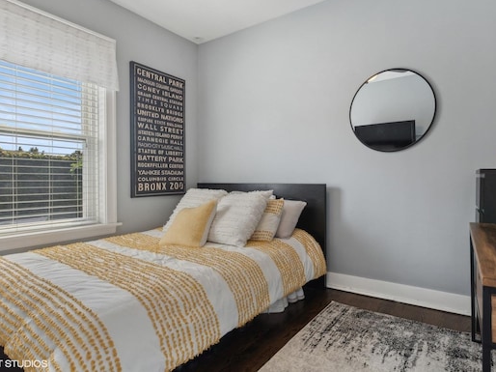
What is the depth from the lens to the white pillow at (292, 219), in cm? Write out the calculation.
Opposite edges: (295, 200), (285, 238)
True size across the view ≈ 34.6 cm
Size in pixels = √((295 - 285)² + (238 - 200)²) = 39 px
Focal length ≈ 310 px
Distance = focal length · true size / size in pixels = 310 · 34.6 / 39 = 275.0 cm
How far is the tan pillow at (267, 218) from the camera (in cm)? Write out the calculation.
Opposite edges: (281, 198), (260, 241)
True size across the view ≈ 39.3 cm
Size in pixels = √((281 - 260)² + (241 - 198)²) = 48 px
Distance = focal length · true size / size in pixels = 310 · 39.3 / 48 = 253.8 cm
